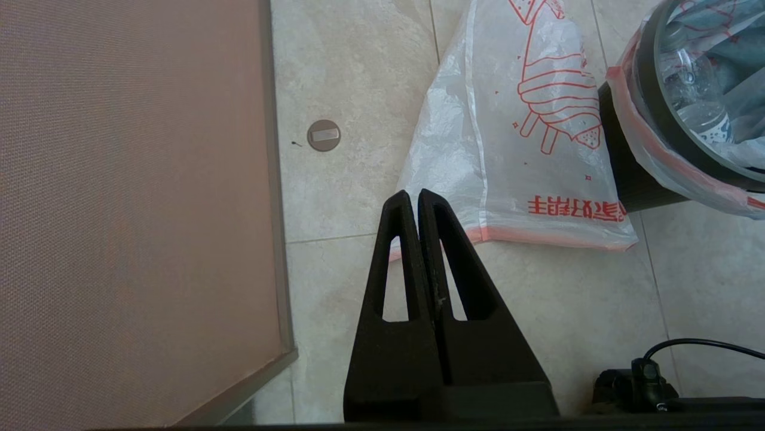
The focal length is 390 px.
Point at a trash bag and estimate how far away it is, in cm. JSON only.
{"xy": [508, 153], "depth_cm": 57.6}
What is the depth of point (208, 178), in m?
0.412
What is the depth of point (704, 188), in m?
0.396
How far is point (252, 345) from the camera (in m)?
0.484
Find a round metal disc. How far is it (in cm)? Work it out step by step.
Pixel: (323, 130)
Opposite edges: (307, 135), (340, 135)
Span in pixels = 340 - 307 = 33 px
Real span ≈ 5.9 cm
Depth = focal length * real span / span in pixels = 390 * 5.9 / 33 = 69.7 cm
